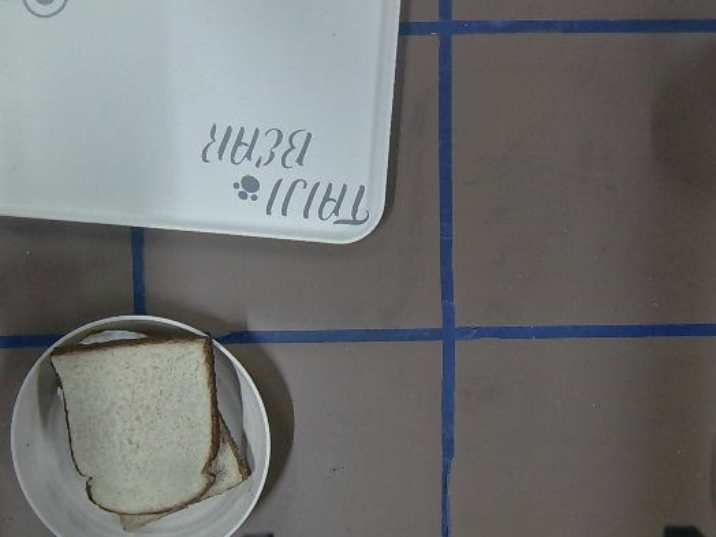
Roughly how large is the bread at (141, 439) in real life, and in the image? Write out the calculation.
Actual size ~ 13.6 cm
Endpoints: (129, 340), (151, 512)
Apparent size = sqrt((151 - 129)**2 + (512 - 340)**2) = 173 px
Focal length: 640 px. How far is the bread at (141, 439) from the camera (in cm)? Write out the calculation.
Depth = focal length * actual size / apparent size = 640 * 13.6 / 173 = 50.3 cm
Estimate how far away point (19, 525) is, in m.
0.52
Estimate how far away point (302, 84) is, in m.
0.49
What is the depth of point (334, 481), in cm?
51.9
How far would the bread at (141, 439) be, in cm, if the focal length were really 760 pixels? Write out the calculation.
Depth = focal length * actual size / apparent size = 760 * 13.6 / 173 = 59.7 cm
